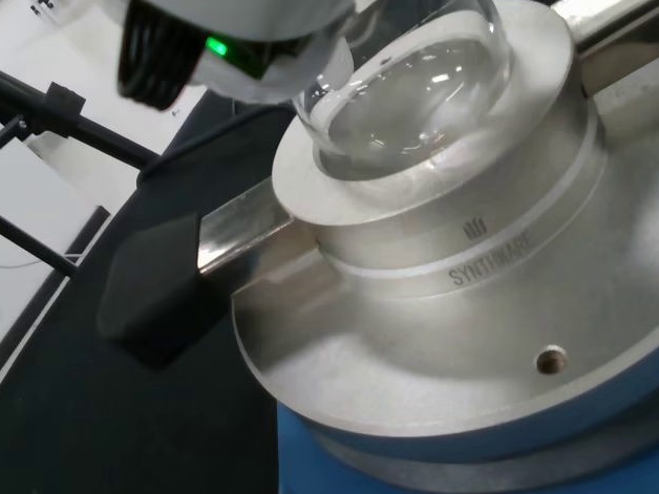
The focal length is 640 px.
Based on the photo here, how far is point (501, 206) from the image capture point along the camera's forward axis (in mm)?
131

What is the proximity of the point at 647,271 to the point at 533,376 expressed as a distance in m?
0.030

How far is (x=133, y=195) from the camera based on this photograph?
52.3cm

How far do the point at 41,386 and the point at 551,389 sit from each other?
362mm

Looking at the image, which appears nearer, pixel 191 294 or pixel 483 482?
pixel 483 482

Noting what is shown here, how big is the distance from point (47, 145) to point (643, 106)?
2.908 m

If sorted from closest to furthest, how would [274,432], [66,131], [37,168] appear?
[274,432] → [66,131] → [37,168]

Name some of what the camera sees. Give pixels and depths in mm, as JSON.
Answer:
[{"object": "block", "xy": [465, 313], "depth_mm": 139}]

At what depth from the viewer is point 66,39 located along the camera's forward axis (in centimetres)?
468.3

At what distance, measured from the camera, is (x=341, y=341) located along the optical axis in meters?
0.153

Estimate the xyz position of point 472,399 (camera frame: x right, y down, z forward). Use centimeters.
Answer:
(2.8, 3.0, 12.5)

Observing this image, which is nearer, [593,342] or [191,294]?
[593,342]

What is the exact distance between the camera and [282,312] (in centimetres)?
17.1

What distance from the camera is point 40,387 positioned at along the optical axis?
399 millimetres

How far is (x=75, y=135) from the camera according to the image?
552 millimetres

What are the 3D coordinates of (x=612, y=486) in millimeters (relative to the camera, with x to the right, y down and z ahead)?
(58, 49, 132)

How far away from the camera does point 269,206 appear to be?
0.547 feet

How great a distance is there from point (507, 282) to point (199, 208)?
33.3 centimetres
